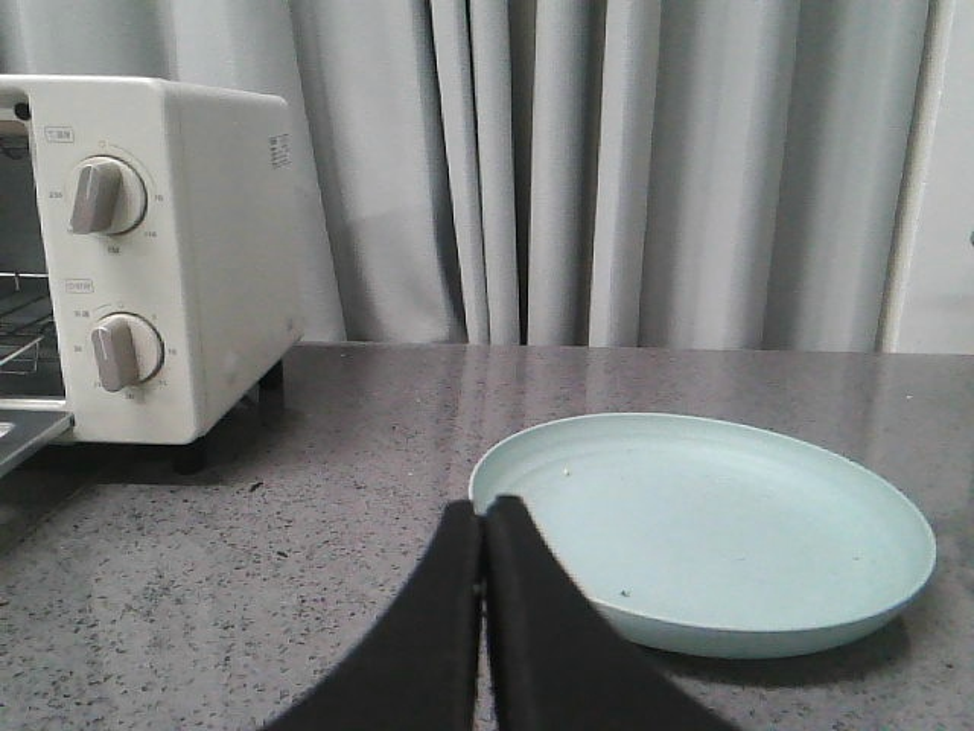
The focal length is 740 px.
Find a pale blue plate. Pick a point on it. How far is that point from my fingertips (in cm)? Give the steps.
Where the fingertips would meet: at (497, 552), depth ≈ 11.7 cm
Pale blue plate: at (722, 539), depth ≈ 34.6 cm
Ahead = object depth − fingertip depth = 34.6 − 11.7 = 22.9 cm
Right of the fingertips ≈ 10.5 cm
Down from the fingertips ≈ 5.6 cm
Distance = √(ahead² + right² + down²) = √(22.9² + 10.5² + 5.6²) = 25.8 cm
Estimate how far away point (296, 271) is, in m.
0.55
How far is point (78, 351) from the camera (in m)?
0.37
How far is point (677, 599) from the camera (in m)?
0.30
